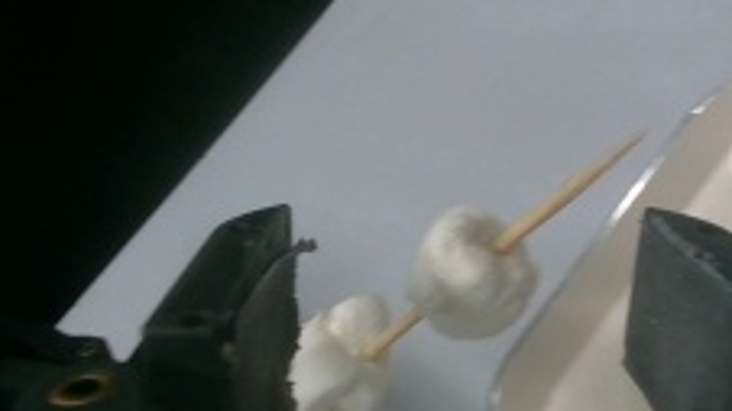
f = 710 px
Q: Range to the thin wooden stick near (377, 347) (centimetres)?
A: Around 12.9 cm.
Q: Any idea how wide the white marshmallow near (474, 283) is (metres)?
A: Close to 0.020 m.
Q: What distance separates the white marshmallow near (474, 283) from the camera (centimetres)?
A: It's roughly 10.7 cm from the lens.
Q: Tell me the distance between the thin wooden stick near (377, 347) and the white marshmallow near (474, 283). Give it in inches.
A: 1.2 in
